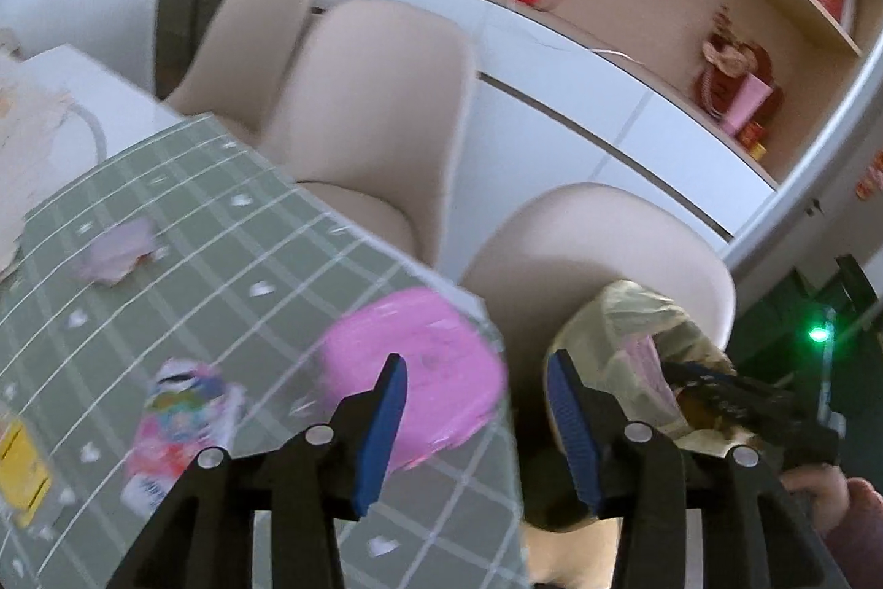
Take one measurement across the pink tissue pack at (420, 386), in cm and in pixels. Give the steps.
Actual size ~ 8.6 cm
Edges: (356, 311), (466, 440)
Size in pixels = sqrt((466 - 356)**2 + (440 - 311)**2) = 170 px
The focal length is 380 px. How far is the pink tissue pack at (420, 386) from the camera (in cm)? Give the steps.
Distance = focal length * actual size / size in pixels = 380 * 8.6 / 170 = 19.2 cm
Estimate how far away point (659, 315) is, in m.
0.41
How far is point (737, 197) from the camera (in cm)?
76.7
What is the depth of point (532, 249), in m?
0.36
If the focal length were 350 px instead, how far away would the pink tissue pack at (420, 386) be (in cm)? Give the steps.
Distance = focal length * actual size / size in pixels = 350 * 8.6 / 170 = 17.7 cm
